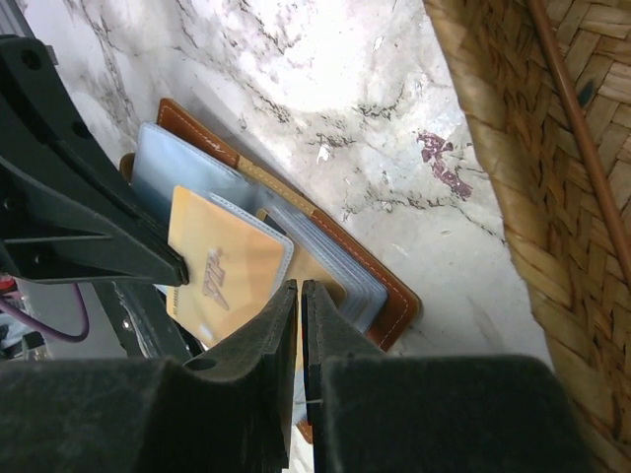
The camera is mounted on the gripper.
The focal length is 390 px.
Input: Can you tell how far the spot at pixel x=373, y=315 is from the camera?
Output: Somewhere near 14.5 cm.
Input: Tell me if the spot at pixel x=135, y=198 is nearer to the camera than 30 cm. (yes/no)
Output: Yes
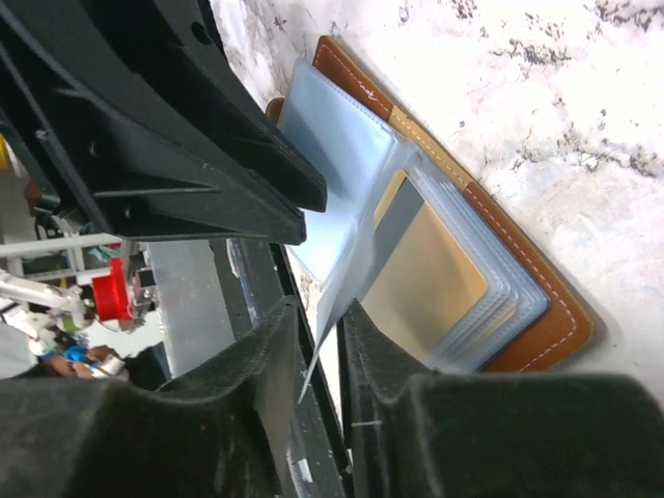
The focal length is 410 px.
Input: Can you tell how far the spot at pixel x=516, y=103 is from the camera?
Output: Somewhere near 11.7 cm.
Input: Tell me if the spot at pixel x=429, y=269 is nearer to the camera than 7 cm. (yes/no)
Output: No
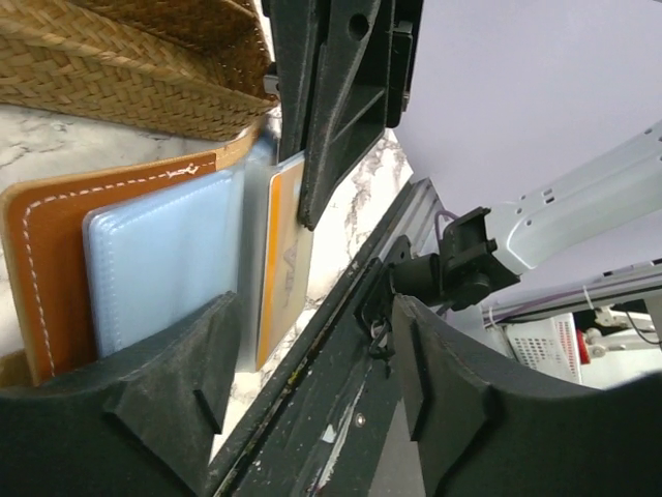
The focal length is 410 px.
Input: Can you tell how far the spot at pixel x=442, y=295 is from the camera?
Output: Somewhere near 44.5 cm.
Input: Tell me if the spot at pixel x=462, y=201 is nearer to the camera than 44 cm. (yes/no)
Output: No
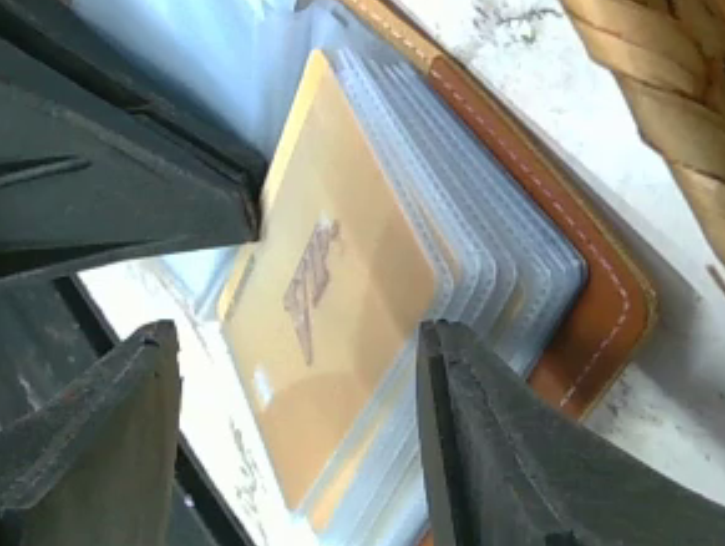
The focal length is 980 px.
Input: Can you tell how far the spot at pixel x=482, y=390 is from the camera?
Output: Somewhere near 11.4 cm.
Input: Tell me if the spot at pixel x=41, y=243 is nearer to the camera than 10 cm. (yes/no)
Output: No
